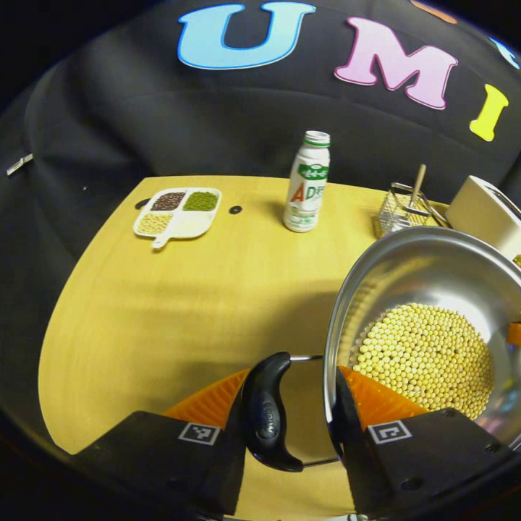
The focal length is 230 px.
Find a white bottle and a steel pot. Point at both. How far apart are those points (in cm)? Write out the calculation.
White bottle: at (307, 180), depth ~ 33.4 cm
Steel pot: at (446, 281), depth ~ 21.4 cm
Offset in the image plane ~ 22.2 cm
Depth offset = 33.4 - 21.4 = 12.0 cm
Distance = sqrt(offset in the image plane**2 + depth offset**2) = sqrt(22.2**2 + 12.0**2) = 25.2 cm
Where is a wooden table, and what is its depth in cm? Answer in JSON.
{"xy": [177, 304], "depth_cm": 29.2}
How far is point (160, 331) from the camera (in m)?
0.259
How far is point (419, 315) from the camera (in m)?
0.212
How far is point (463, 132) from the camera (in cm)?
48.1
